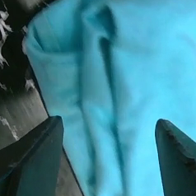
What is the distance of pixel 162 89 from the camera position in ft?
0.556

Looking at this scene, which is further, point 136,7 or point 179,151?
point 136,7

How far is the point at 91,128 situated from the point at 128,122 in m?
0.020

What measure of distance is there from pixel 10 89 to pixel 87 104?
39 millimetres

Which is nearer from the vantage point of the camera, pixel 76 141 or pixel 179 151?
pixel 179 151

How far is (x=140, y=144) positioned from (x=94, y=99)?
38mm

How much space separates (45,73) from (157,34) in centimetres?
5.7

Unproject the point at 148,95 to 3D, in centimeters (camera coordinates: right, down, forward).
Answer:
(2.7, -0.2, 16.8)

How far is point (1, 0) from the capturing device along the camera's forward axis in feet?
0.467

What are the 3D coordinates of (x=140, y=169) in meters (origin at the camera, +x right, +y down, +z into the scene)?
(0.025, 0.041, 0.185)

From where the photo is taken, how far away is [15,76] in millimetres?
159

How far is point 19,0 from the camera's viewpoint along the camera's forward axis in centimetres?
14.6

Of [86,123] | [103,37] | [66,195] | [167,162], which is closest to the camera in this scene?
[167,162]

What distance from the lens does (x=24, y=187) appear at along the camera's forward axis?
0.091m

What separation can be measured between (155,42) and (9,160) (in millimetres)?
94

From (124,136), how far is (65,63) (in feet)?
0.170

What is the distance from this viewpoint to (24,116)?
0.557 ft

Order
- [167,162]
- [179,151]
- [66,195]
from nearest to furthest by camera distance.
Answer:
[179,151] → [167,162] → [66,195]

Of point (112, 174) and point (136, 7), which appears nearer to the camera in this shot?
point (136, 7)

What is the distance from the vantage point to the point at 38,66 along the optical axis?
0.153 m

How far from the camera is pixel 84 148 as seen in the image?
0.182m

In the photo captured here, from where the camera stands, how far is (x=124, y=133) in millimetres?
174

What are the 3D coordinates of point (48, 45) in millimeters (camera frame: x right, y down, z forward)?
(-23, -25, 153)
